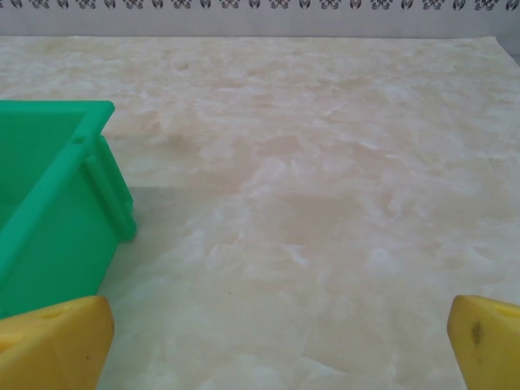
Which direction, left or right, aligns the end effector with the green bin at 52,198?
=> left
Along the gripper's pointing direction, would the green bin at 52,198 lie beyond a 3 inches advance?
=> nope
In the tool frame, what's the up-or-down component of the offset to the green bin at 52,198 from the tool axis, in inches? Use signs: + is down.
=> -0.3
